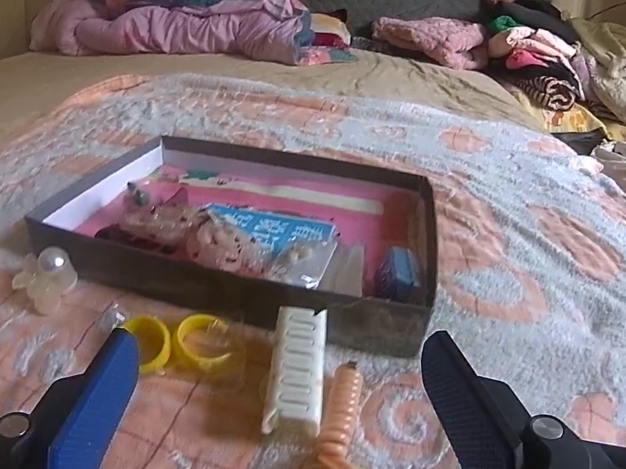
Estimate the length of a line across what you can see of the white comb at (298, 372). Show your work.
True size: about 2.7 cm
Edge pixels: (270, 370), (323, 375)
Size in pixels = sqrt((323 - 270)^2 + (375 - 370)^2) = 53 px
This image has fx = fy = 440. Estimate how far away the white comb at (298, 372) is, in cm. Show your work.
Depth = focal length * true size / size in pixels = 440 * 2.7 / 53 = 22.4 cm
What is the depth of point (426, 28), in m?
1.56
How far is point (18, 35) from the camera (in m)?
2.43
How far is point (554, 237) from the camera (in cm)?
40.9
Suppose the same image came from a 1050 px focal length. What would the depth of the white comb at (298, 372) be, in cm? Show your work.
Depth = focal length * true size / size in pixels = 1050 * 2.7 / 53 = 53.5 cm
